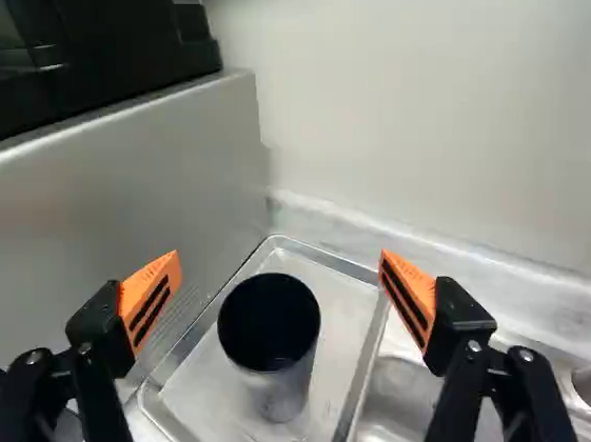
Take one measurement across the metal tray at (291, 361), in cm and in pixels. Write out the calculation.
Actual size ≈ 23.7 cm
Opposite edges: (193, 325), (363, 388)
Size in pixels = √((363 - 193)² + (388 - 325)²) = 181 px
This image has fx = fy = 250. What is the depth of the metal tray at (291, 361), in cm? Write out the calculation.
Depth = focal length × actual size / size in pixels = 250 × 23.7 / 181 = 32.7 cm
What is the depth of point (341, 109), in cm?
36.6
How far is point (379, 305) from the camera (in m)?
0.384
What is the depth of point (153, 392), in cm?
30.1
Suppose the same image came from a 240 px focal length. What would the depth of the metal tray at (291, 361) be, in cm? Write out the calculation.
Depth = focal length × actual size / size in pixels = 240 × 23.7 / 181 = 31.4 cm
